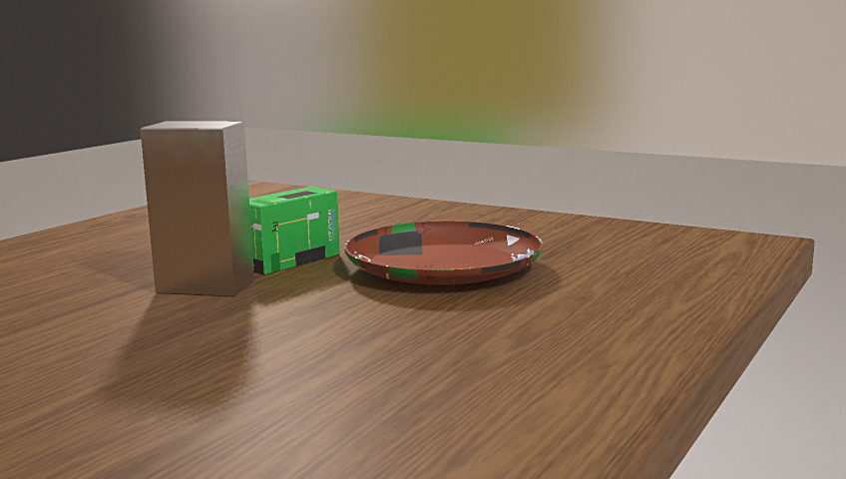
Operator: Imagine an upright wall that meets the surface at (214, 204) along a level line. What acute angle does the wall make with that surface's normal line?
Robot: 90°
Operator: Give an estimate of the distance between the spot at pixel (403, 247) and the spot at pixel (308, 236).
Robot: 71mm
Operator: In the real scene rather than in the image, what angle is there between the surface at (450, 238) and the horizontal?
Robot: 28°
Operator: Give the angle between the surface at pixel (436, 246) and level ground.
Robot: 2°
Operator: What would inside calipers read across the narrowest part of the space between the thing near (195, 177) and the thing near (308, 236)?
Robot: 14mm
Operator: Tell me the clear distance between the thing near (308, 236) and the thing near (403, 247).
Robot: 17mm
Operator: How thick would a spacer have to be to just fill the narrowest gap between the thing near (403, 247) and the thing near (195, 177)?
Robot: 61mm
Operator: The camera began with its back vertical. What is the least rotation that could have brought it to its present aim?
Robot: 14°
